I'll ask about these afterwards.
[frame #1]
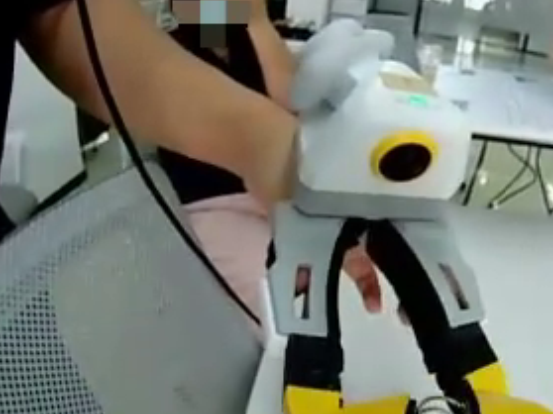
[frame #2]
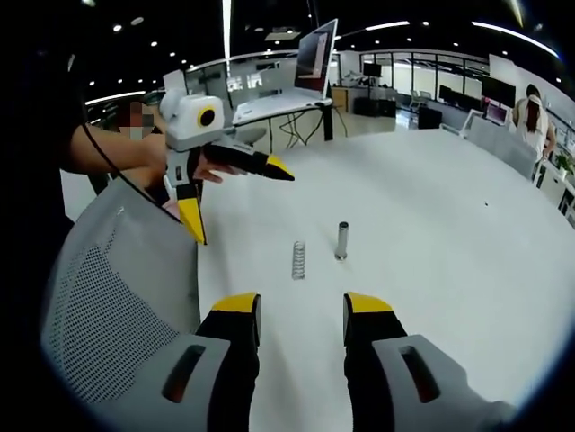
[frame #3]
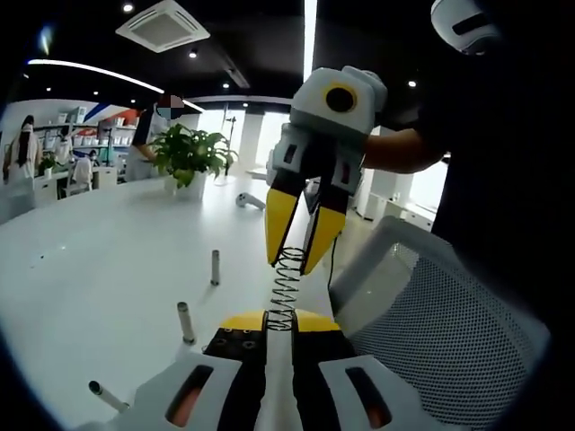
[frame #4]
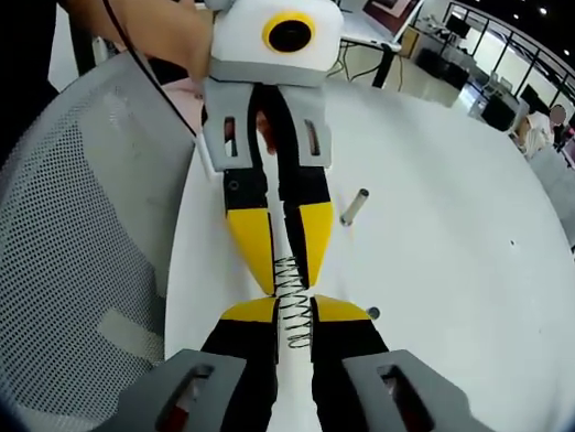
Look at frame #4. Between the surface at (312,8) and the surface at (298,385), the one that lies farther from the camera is the surface at (298,385).
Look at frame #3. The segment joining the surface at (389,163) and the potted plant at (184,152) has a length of 70.4 cm.
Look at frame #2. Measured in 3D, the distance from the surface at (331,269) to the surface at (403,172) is 33.1 cm.
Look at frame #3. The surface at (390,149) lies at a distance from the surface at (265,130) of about 516.4 cm.
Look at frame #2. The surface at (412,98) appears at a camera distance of 384.0 cm.
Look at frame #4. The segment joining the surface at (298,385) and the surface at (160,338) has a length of 15.0 cm.
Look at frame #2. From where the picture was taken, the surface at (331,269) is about 23.2 cm away.
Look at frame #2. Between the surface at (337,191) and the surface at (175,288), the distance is 32.8 cm.
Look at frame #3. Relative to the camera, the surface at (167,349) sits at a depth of 14.3 cm.
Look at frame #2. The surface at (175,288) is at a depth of 20.7 cm.
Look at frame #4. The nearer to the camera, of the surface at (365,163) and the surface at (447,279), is the surface at (447,279).
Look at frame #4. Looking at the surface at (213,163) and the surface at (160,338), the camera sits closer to the surface at (213,163).
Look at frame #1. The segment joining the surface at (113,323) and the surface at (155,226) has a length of 7.2 cm.
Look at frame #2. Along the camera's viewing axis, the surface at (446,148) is 54.9 cm out.
